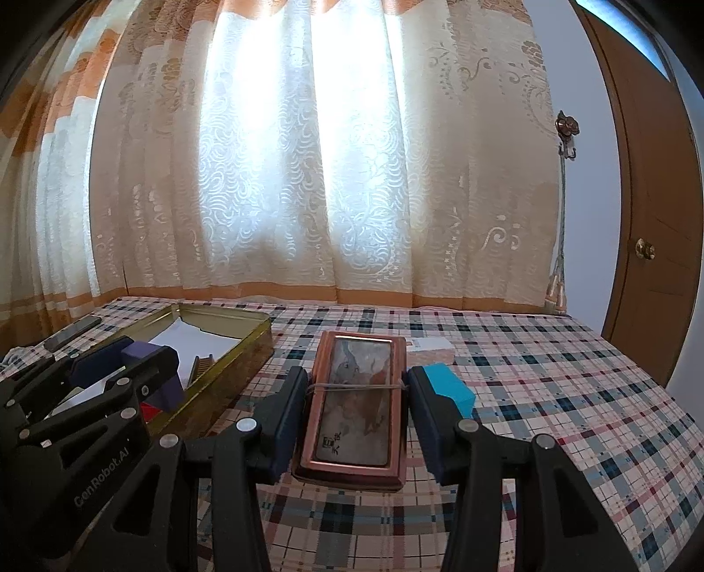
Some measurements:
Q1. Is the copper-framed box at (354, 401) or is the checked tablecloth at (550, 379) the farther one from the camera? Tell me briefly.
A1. The checked tablecloth lies farther out.

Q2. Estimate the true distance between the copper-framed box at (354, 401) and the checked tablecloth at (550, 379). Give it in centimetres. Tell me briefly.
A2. Close to 32.1 centimeters.

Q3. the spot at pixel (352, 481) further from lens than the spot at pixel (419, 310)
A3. no

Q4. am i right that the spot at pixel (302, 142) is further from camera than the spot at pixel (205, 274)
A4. no

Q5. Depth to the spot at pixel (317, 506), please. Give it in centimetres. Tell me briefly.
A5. 14.9 centimeters from the camera.

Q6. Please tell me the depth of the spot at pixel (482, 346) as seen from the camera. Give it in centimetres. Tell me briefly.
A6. The depth is 38.0 centimeters.

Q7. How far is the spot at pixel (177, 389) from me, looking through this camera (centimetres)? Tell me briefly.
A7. 13.9 centimeters.

